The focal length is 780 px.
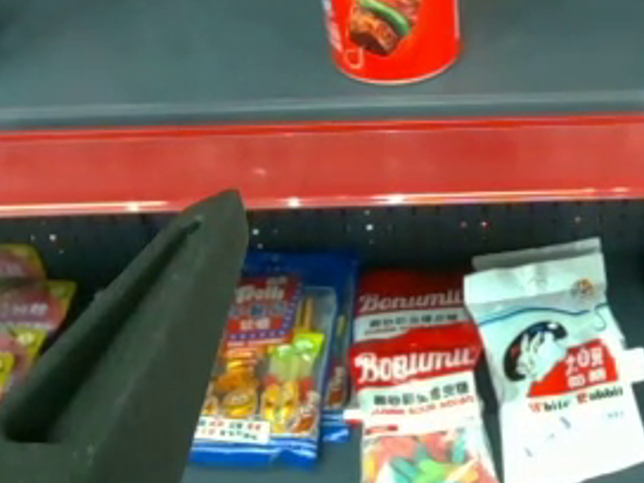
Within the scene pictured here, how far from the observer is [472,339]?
735 mm

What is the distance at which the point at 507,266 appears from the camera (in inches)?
31.01

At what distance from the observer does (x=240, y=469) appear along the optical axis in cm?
73.1

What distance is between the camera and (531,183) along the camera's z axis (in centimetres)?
36.6

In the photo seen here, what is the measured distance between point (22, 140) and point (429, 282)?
19.29 inches

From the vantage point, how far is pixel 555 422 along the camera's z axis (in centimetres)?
68.2

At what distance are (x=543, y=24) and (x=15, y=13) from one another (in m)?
0.303

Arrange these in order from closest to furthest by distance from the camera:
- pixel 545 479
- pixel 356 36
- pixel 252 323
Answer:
pixel 356 36, pixel 545 479, pixel 252 323

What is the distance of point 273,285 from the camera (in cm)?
83.5

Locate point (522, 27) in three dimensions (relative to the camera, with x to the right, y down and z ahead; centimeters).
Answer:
(10.9, -11.6, 41.4)

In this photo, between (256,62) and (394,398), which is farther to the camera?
(394,398)

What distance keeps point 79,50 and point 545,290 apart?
0.473 meters

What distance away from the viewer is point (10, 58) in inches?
18.01

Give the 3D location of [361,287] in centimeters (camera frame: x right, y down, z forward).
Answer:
(4.4, 5.0, 83.8)

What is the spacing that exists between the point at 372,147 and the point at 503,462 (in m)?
0.411

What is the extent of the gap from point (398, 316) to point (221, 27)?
403 mm

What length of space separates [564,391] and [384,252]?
0.856 ft

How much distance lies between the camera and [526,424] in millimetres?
686

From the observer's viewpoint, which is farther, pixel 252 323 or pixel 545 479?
pixel 252 323

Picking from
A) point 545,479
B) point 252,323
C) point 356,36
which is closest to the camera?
point 356,36

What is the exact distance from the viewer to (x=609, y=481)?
655mm

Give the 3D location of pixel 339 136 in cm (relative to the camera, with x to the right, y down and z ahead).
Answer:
(1.0, -4.9, 37.4)
